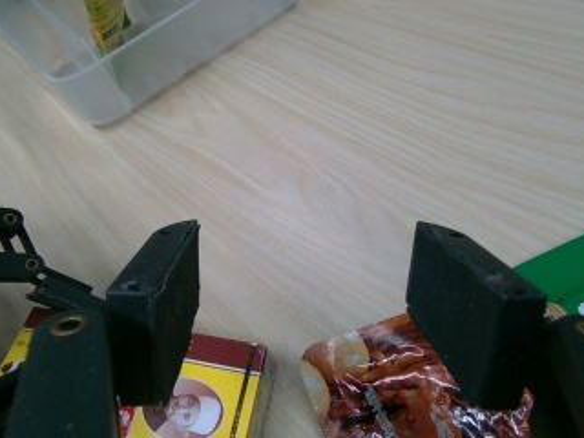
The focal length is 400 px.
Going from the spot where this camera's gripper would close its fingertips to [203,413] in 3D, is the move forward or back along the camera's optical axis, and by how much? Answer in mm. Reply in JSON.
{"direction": "forward", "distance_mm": 33}

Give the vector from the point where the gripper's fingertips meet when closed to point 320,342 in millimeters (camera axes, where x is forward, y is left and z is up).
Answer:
(65, -11, -48)

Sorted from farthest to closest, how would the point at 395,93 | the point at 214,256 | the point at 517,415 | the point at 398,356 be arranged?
the point at 395,93 → the point at 214,256 → the point at 398,356 → the point at 517,415

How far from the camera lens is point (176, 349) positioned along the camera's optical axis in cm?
7.7

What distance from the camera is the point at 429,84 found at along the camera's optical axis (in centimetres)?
26.4

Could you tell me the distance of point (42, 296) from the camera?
0.535 ft

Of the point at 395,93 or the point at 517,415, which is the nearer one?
the point at 517,415

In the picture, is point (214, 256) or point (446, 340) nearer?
point (446, 340)

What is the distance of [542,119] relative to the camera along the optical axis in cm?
23.2

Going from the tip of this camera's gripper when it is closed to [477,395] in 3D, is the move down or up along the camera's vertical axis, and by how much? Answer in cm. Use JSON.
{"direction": "down", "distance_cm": 2.6}

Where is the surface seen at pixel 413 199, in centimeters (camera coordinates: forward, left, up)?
(21.4, -6.3, 1.0)

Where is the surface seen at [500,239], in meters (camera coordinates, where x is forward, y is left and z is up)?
(0.193, -0.098, -0.010)

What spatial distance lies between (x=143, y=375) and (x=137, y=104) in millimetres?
271

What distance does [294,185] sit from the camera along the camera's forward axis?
23.3 cm

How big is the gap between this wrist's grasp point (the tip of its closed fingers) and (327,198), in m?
0.11

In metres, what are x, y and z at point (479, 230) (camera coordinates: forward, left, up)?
(0.198, -0.090, -0.006)

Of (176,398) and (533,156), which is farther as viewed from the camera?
(533,156)

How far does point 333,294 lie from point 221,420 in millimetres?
75

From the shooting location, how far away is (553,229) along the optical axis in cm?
19.2

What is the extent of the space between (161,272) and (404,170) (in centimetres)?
18.0

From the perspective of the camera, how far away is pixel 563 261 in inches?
6.98

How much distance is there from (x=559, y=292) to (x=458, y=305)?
0.12m

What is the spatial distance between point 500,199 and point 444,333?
14.3 cm

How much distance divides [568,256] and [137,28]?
388mm

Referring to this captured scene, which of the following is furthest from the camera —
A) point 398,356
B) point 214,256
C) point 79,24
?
point 79,24

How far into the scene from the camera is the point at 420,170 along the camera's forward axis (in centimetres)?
22.5

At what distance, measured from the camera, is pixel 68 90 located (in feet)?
0.83
